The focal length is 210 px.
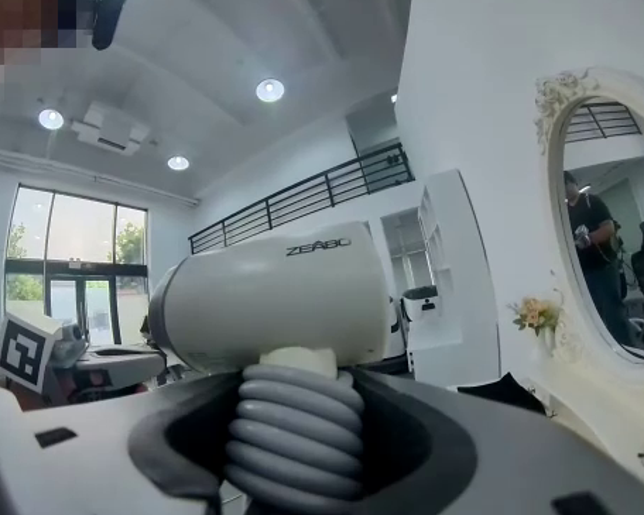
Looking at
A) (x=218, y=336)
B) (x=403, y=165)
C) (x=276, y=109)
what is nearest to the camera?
(x=218, y=336)

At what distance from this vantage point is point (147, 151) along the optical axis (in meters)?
3.966

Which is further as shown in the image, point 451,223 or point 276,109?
point 276,109

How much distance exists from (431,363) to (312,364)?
1.529 meters

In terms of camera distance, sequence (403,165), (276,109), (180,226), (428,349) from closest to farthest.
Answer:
(428,349), (403,165), (276,109), (180,226)

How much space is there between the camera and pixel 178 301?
3.75 inches

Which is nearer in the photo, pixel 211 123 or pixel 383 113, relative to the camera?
pixel 211 123

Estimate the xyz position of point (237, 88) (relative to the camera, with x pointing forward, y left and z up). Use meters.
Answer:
(3.603, 1.658, 3.588)

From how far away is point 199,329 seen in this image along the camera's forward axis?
3.66 inches

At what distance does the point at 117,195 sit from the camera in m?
4.037

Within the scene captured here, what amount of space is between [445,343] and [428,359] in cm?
15.4

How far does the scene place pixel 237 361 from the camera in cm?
9.5

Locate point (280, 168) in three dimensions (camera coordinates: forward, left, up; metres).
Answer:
(4.830, 0.963, 2.139)

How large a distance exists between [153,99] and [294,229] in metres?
4.063

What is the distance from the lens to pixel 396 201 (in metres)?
3.506

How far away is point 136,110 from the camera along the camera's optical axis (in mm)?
2949

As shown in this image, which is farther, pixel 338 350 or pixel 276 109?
pixel 276 109

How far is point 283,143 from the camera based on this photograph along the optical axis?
4932mm

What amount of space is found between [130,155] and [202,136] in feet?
6.152

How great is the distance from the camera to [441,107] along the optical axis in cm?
118.5

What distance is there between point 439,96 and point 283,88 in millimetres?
3371

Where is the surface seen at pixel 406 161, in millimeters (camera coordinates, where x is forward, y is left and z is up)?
(3666, -1556, 1761)

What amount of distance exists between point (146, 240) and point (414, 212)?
21.176 feet
